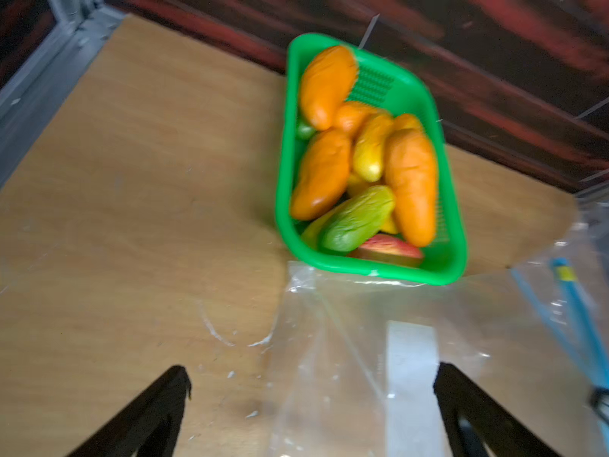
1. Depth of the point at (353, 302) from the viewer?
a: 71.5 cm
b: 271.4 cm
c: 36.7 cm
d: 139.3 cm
c
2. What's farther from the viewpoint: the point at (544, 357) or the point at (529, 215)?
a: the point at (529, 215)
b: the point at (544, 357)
a
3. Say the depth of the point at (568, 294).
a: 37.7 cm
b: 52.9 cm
b
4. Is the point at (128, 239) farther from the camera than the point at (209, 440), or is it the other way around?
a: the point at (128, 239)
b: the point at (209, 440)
a
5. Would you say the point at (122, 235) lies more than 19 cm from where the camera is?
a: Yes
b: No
a
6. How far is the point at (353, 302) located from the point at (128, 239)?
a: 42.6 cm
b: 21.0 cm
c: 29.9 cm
c
